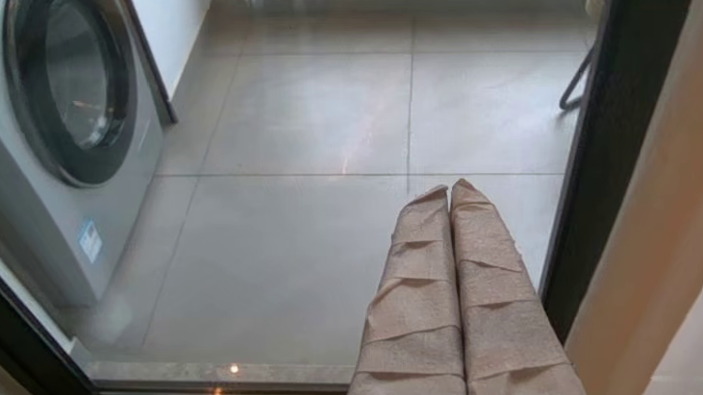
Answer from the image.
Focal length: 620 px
depth of the spot at (63, 357) approximately 1.19 m
whats closer to the camera the spot at (19, 253) or the spot at (249, 69) the spot at (19, 253)
Okay, the spot at (286, 294) versus the spot at (190, 3): which one's closer to the camera? the spot at (286, 294)
depth of the spot at (291, 271) approximately 1.52 m
Depth estimate for the spot at (693, 197), please. approximately 0.46 m
